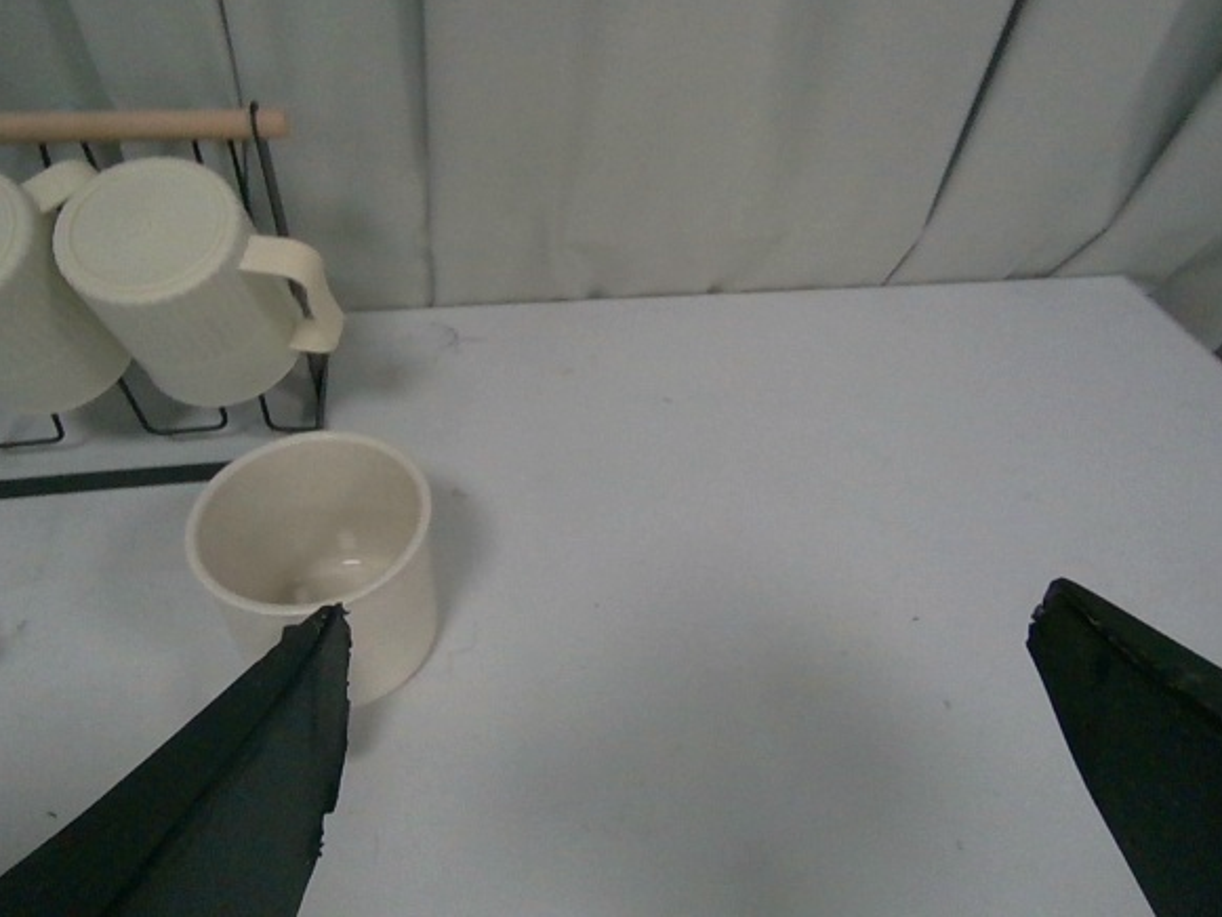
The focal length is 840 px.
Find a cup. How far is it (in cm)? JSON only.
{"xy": [318, 549], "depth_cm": 41.4}
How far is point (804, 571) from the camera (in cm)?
44.0
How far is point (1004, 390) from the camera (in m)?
0.563
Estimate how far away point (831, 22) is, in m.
0.460
